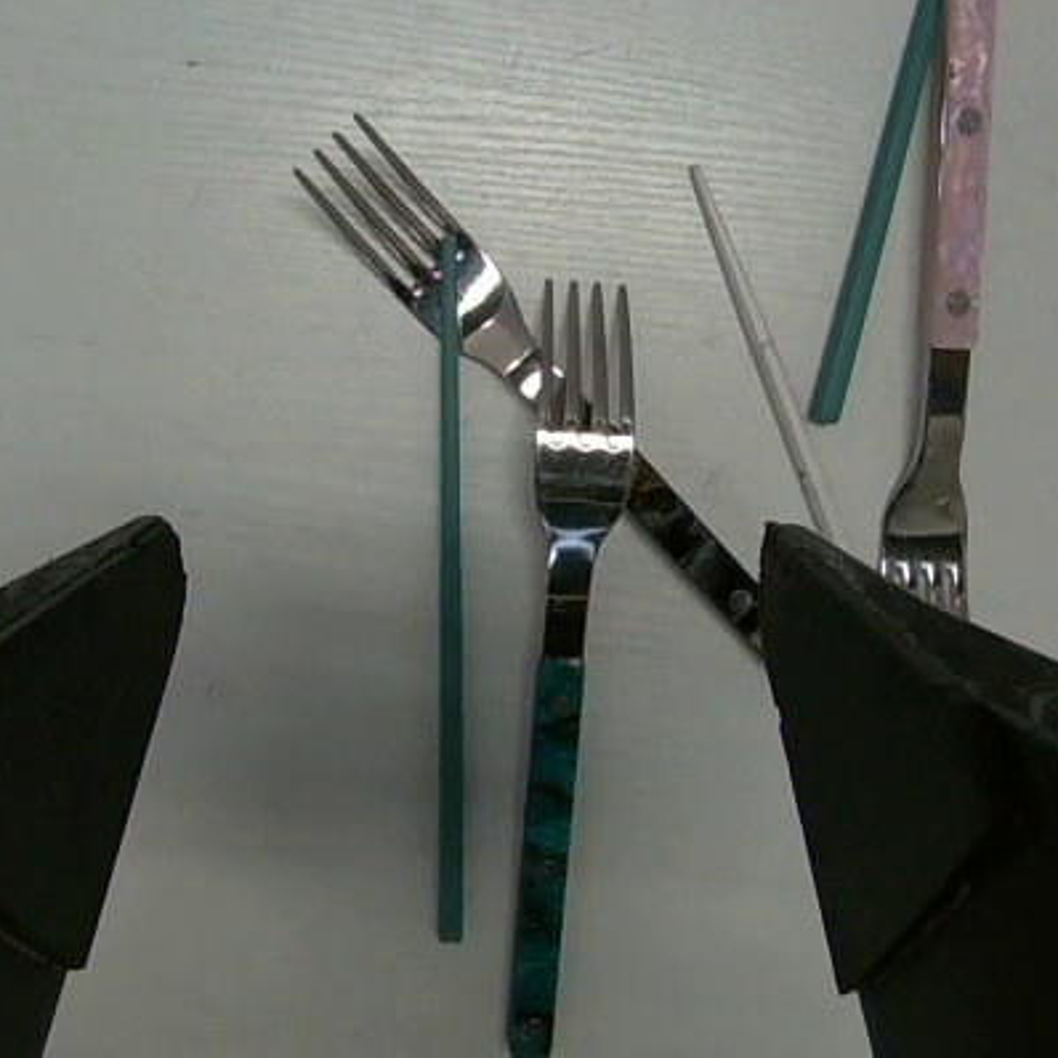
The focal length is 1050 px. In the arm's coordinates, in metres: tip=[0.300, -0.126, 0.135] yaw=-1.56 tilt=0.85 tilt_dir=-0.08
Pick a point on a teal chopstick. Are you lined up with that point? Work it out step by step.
Teal chopstick: at (929, 9)
Where the gripper would land, going straight down: (440, 477)
Offset right in the image ≈ 0.127 m
Offset up in the image ≈ 0.122 m
Image right, in the arm's axes = (cos(yaw), sin(yaw)) = (cos(-1.56), sin(-1.56)) = (0.011, -1.000)
Image up, in the arm's axes = (-sin(yaw), cos(yaw)) = (1.000, 0.011)
Move = offset right × image right + offset up × image up = 0.127 × (0.011, -1.000) + 0.122 × (1.000, 0.011) = (0.123, -0.126) m
Target = tip + move = (0.300, -0.126) + (0.123, -0.126) = (0.423, -0.252) m
Distance to move = √(0.123² + (-0.126)²) = 0.176 m
Lined up (within 0.02 m)? 0.176 ≥ 0.02, so no
